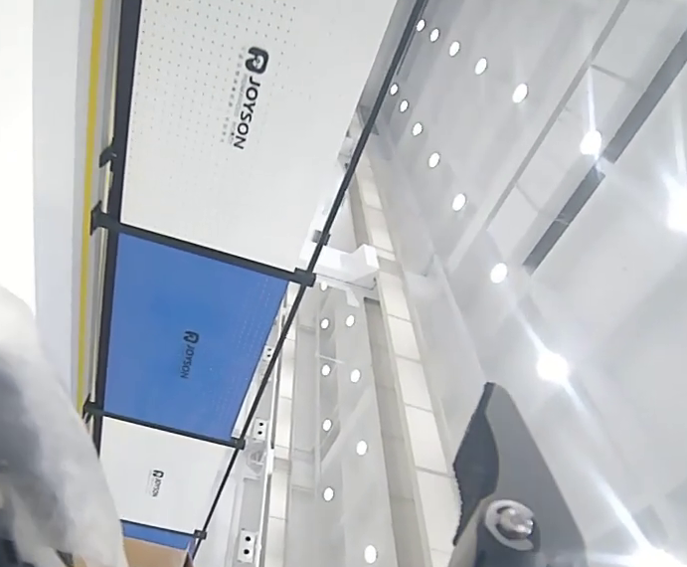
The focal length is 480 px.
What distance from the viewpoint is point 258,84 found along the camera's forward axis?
211.6 centimetres

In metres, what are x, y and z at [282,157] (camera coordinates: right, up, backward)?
(-0.282, 0.572, -2.283)

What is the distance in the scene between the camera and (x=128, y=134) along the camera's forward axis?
7.088ft

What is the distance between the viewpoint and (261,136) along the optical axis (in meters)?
2.228

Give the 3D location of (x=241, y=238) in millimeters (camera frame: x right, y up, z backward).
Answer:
(-523, 236, -2479)

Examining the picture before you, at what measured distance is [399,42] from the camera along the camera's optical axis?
2.123 m

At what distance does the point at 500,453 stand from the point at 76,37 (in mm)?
2059

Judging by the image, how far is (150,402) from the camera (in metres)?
3.068

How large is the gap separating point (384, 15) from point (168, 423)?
8.838 feet

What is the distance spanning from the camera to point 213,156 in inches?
88.66

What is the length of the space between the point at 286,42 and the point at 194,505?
3495 millimetres

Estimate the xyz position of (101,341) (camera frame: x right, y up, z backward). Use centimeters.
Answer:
(-150.6, -34.3, -277.3)

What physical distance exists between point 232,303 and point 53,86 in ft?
4.628

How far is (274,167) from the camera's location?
2303mm

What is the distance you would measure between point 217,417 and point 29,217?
3.116 meters

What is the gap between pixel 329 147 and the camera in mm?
2284

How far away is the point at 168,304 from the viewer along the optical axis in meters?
2.660
